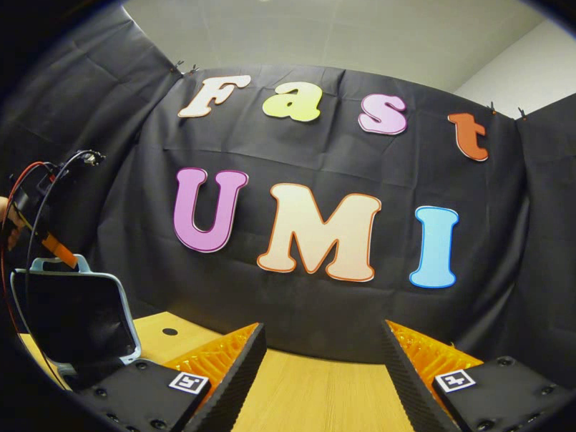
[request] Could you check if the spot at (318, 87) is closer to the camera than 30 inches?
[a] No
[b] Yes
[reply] [a] No
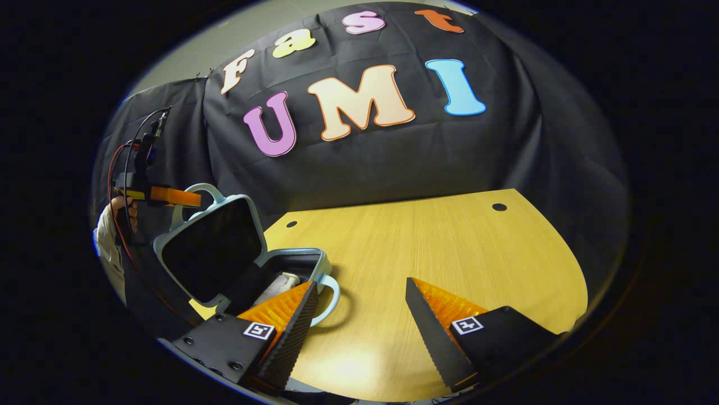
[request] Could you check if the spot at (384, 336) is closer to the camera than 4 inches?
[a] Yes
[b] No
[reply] [b] No
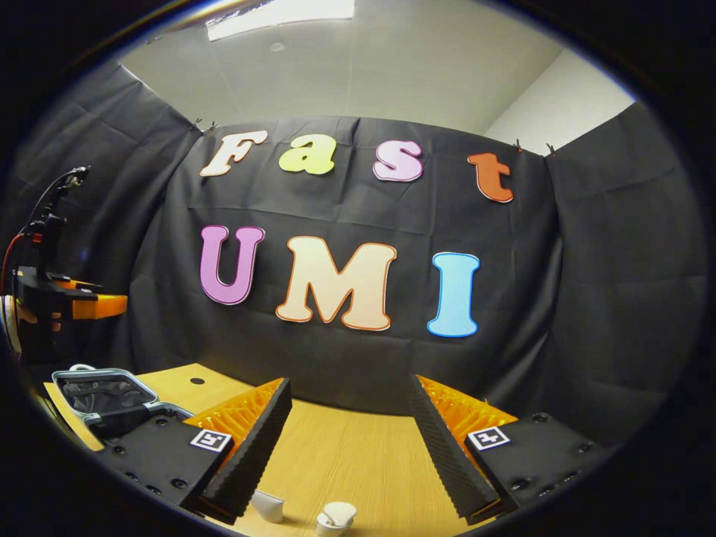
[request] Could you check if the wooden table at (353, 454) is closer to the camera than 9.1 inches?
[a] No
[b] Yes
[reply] [a] No
